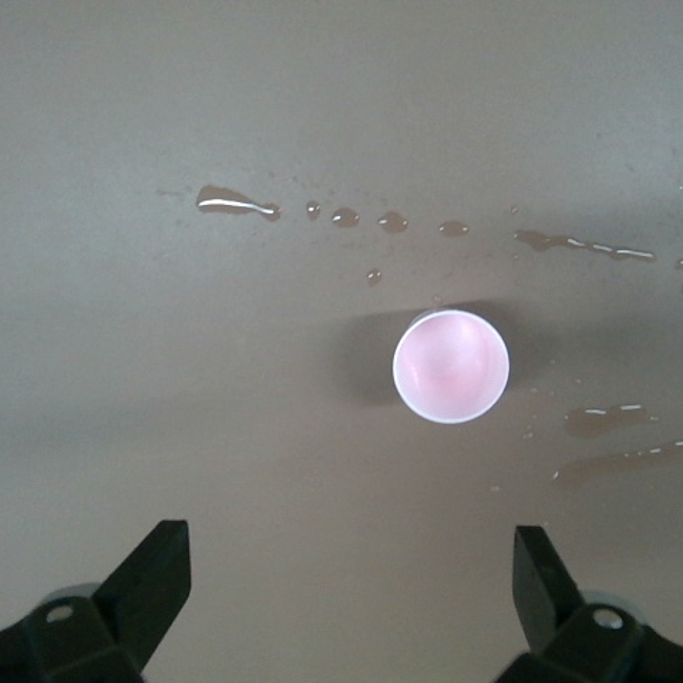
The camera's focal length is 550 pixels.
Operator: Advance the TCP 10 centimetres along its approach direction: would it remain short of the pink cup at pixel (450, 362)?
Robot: yes
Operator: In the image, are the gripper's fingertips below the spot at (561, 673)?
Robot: no
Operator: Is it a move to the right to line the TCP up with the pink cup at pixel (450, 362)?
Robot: yes
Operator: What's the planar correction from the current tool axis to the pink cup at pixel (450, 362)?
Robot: right: 5.9 centimetres, up: 2.8 centimetres
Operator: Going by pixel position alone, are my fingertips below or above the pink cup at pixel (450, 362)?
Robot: below
